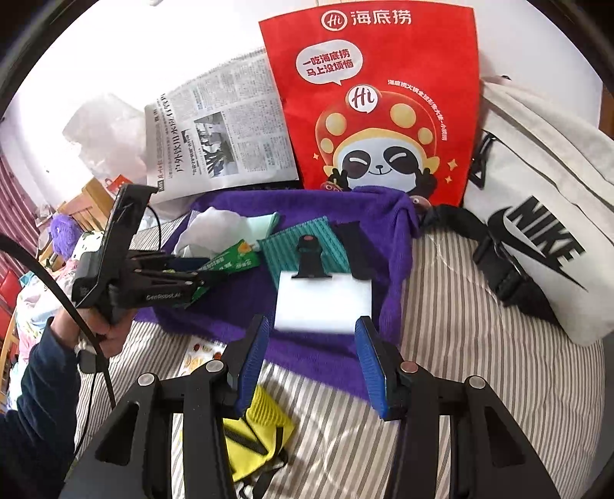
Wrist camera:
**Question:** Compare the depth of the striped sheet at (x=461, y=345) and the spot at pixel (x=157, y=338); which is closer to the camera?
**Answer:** The striped sheet at (x=461, y=345)

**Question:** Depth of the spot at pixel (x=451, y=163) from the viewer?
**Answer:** 0.222 m

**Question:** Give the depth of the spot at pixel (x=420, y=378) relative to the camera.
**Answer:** 0.068 m

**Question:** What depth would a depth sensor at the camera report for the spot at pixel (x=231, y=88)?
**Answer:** 0.237 m

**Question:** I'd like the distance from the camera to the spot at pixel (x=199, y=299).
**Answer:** 0.270 m

